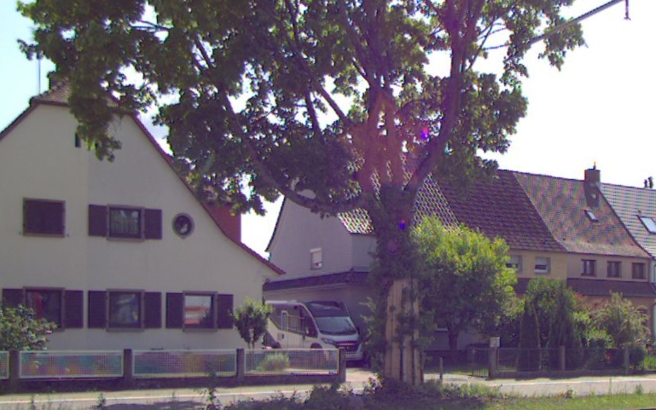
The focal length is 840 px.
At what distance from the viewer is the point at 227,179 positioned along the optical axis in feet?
76.8

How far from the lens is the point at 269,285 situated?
43.6 meters

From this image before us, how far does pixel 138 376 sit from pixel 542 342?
15.2 m

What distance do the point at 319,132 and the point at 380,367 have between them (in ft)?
18.4

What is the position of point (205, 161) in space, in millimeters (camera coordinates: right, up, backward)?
(-2553, 844, -18058)

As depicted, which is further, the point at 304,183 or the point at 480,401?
the point at 304,183

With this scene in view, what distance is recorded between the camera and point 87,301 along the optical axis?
28.0 meters

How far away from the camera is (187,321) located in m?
29.6

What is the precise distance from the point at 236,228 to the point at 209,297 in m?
3.51

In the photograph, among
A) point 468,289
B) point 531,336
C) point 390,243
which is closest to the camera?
point 390,243

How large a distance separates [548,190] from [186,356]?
1071 inches

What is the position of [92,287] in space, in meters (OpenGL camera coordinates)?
(-7.76, -2.66, -28.23)

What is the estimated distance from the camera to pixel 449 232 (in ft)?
118

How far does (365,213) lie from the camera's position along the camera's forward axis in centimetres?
1858

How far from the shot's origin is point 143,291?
28997 millimetres

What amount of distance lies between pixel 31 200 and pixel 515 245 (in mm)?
23907

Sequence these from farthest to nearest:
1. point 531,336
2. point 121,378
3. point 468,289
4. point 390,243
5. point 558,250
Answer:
point 558,250 → point 468,289 → point 531,336 → point 121,378 → point 390,243

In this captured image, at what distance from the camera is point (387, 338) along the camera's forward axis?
1761 centimetres

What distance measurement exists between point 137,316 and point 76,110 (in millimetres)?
13075

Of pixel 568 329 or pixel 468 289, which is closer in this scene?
pixel 568 329

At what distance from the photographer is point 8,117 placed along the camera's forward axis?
1087 inches

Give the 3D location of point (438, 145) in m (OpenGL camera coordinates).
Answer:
(2.56, 1.29, -19.31)
